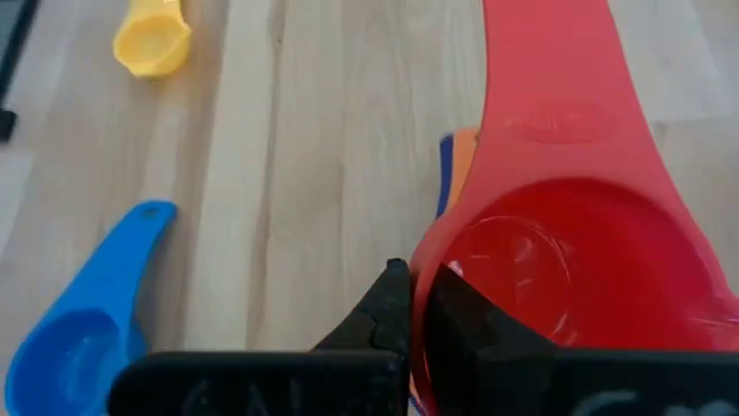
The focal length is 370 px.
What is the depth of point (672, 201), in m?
0.087
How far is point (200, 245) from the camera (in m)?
0.231
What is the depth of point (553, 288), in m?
0.119
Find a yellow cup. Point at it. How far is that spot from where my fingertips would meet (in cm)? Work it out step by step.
Where the fingertips would meet: at (408, 273), depth ≈ 10.9 cm
Yellow cup: at (152, 36), depth ≈ 27.1 cm
Forward = object depth - fingertip depth = 27.1 - 10.9 = 16.2 cm
Right of the fingertips ≈ -17.1 cm
Down from the fingertips ≈ -14.5 cm
Distance = sqrt(forward^2 + right^2 + down^2) = sqrt(16.2^2 + (-17.1)^2 + (-14.5)^2) = 27.7 cm
